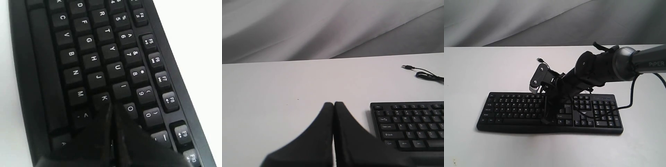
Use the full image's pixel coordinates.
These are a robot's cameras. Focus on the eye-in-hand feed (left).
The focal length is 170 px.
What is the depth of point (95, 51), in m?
0.16
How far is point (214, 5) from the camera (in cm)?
20.0
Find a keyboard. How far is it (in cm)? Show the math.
Position in the image: (86, 45)
Edges: (18, 83), (183, 83)
Span in pixels = 183 − 18 = 165 px
Physical span ≈ 15.0 cm
Distance = focal length × physical span / span in pixels = 170 × 15.0 / 165 = 15.5 cm
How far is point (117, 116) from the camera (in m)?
0.09
